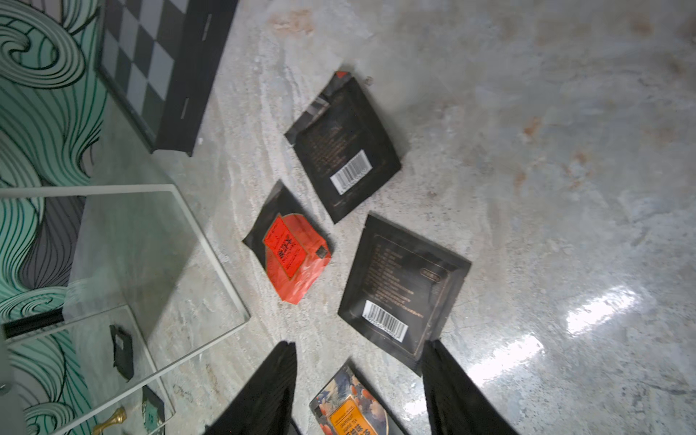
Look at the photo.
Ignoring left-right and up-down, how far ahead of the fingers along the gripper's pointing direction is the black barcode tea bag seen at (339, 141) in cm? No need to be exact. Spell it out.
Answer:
Thirteen centimetres
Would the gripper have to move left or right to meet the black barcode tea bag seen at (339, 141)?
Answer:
Left
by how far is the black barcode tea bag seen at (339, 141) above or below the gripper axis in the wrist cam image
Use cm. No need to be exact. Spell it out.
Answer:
Five centimetres up
